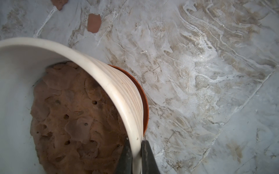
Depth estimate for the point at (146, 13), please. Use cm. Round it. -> 23 cm
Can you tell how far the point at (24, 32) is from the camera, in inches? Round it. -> 10 in
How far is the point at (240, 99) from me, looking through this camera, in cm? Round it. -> 23 cm
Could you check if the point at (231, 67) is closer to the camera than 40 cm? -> yes
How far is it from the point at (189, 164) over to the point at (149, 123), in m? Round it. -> 0.14 m
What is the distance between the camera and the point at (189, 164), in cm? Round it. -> 26 cm
